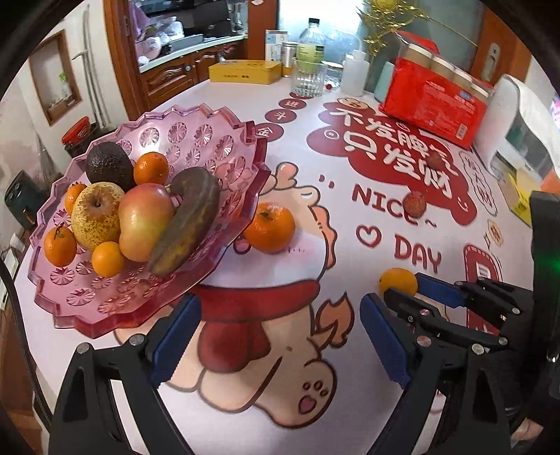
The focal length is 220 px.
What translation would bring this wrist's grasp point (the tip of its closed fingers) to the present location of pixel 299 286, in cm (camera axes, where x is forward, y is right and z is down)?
(5.5, 1.9, 0.8)

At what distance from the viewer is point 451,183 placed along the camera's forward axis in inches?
11.33

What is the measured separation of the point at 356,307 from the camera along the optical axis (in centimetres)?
17.6

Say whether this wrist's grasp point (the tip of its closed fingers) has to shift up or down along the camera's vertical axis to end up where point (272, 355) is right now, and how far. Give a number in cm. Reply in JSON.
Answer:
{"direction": "down", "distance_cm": 5.8}

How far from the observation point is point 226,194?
0.187m

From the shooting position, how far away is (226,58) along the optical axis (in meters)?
1.373

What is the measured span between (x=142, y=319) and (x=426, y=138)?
57.0 cm

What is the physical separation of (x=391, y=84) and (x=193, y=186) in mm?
471

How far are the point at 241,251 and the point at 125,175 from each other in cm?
16.3

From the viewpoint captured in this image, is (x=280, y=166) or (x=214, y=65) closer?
(x=280, y=166)

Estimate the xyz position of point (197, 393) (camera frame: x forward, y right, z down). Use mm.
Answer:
(130, -65, 125)

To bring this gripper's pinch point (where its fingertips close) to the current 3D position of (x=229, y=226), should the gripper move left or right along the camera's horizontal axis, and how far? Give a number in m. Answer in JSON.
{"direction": "left", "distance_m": 0.030}

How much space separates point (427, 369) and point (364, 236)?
17.4cm

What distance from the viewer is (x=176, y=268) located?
0.139 meters

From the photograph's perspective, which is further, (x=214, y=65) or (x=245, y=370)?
(x=214, y=65)

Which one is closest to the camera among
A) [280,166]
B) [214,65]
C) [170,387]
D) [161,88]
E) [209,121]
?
[170,387]

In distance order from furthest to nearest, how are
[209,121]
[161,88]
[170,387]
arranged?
[161,88]
[209,121]
[170,387]

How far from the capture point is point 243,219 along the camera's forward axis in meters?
0.129

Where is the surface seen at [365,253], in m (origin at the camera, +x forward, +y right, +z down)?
(0.205, 0.088, 0.016)

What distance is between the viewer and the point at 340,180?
0.851 feet

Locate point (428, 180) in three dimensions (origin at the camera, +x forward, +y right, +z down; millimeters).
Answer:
(281, 246, -93)

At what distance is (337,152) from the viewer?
292mm

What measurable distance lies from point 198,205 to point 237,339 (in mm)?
109

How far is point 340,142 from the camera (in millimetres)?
310

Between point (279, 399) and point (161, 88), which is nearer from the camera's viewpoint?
point (279, 399)

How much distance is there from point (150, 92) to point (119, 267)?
135.5cm

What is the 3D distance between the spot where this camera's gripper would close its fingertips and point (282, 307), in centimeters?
5.0
